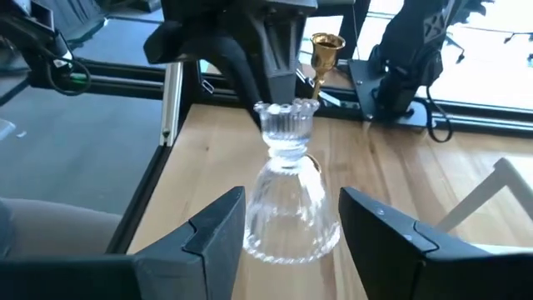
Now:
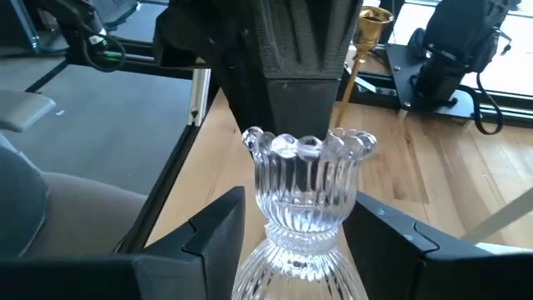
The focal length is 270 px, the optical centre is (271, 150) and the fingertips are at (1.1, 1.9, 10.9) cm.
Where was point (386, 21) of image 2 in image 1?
[339, 47]
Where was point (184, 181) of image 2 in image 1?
[158, 198]
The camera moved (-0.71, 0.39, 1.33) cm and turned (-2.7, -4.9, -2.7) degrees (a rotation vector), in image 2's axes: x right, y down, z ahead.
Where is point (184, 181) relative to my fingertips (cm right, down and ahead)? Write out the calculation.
In image 1: (158, 198)
Lens distortion: small
Corrected for the turn = (158, 198) rotated by (2.7, 4.9, 2.7) degrees = (183, 179)
Shift in y = 179 - 181 = -2 px, too small to triangulate
Depth by eye ≈ 33.6 cm
Right of the camera = (x - centre x) · depth / focal length = (184 - 271) · 33.6 / 270 = -10.8 cm
Down from the camera = (y - centre y) · depth / focal length = (181 - 150) · 33.6 / 270 = 3.9 cm
From the fingertips = (right, down, depth) - fingertips = (-10.8, 3.9, 33.6) - (1.1, 1.9, 10.9) = (-11.9, 2.0, 22.7) cm
Would the fingertips close on that exact spot? no
